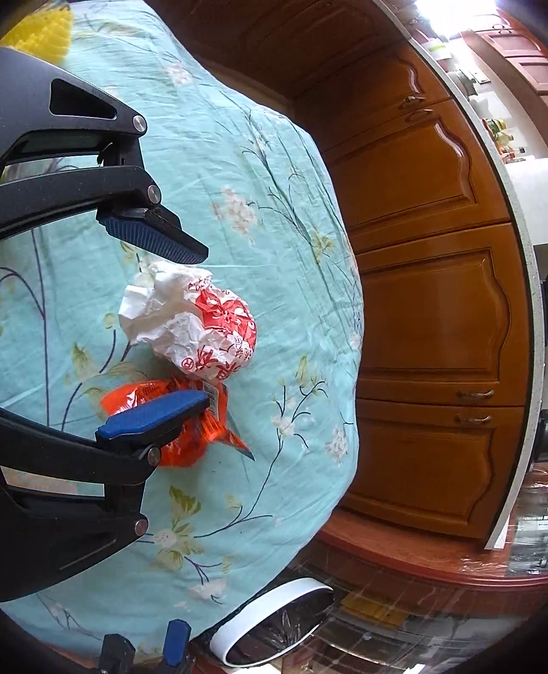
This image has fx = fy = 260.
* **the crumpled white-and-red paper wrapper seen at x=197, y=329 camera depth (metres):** 0.121
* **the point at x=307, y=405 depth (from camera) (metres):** 0.238
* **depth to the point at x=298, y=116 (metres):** 0.903
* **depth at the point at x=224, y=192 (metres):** 0.192
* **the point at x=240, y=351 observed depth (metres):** 0.134
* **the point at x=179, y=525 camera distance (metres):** 0.142
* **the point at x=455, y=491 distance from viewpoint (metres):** 0.485
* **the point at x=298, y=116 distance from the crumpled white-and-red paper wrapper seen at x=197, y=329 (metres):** 1.238
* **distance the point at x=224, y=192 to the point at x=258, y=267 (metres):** 0.070
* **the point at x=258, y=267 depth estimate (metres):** 0.210
